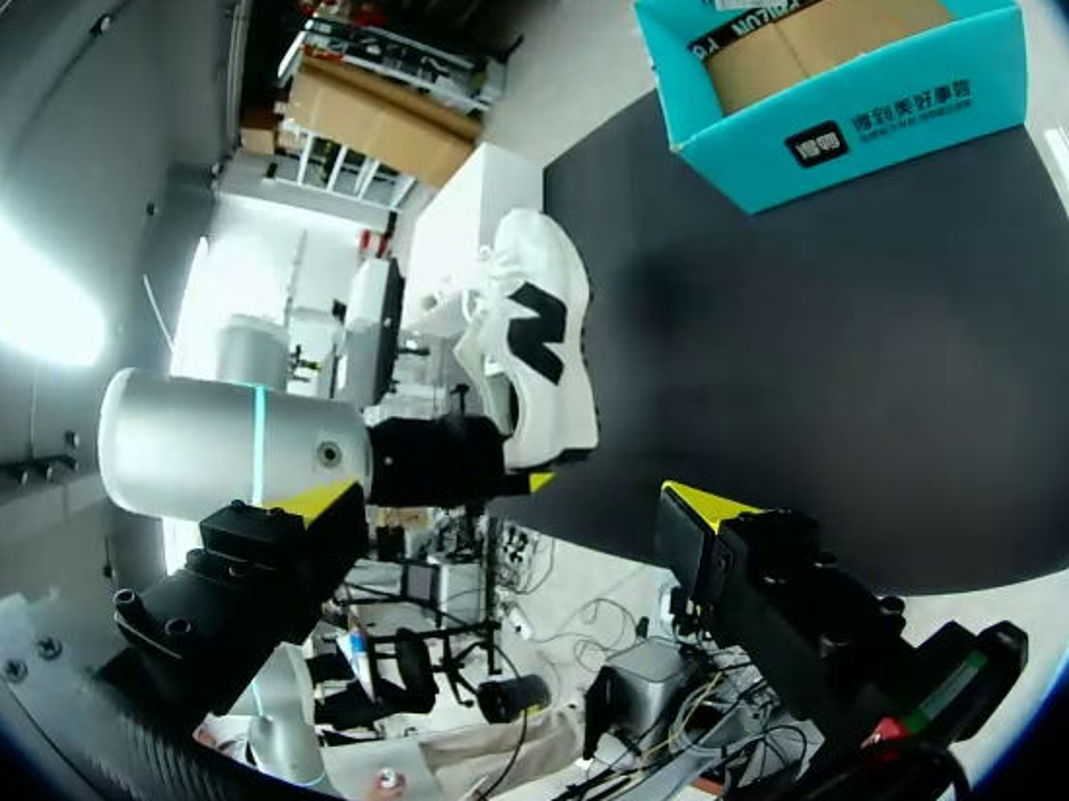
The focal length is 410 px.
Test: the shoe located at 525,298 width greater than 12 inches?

Nope

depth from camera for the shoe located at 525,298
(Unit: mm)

Approx. 413 millimeters

